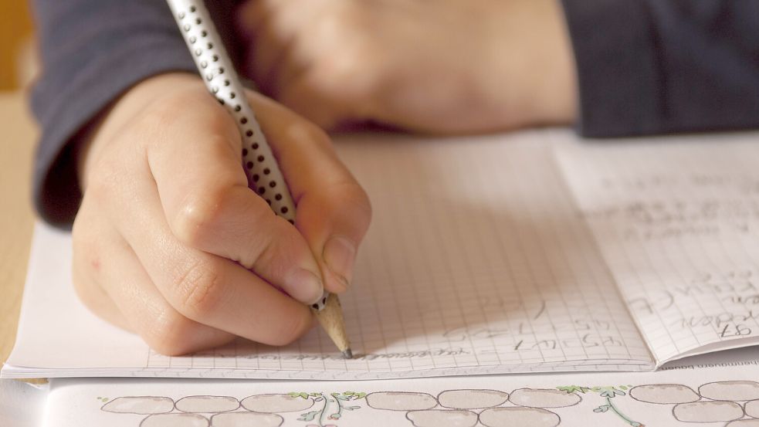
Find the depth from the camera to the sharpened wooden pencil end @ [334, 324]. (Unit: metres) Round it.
about 0.31 m
